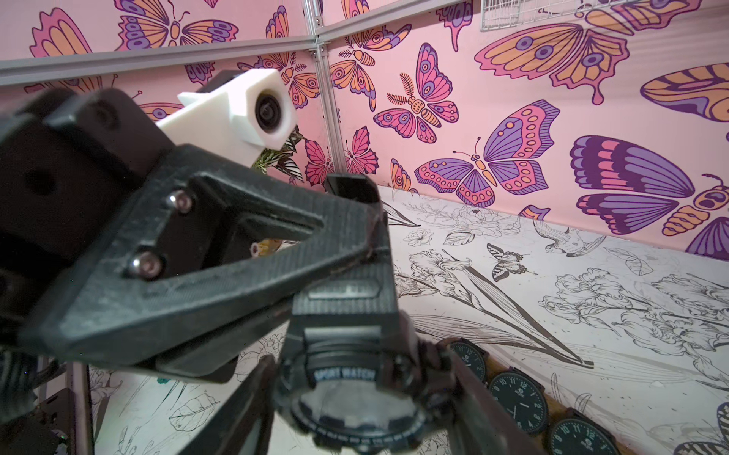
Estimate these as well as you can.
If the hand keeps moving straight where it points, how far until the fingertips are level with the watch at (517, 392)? Around 6.1 centimetres forward.
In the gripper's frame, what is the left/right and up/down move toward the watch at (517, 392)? The gripper should go 12.3 centimetres to the right and 11.0 centimetres down.
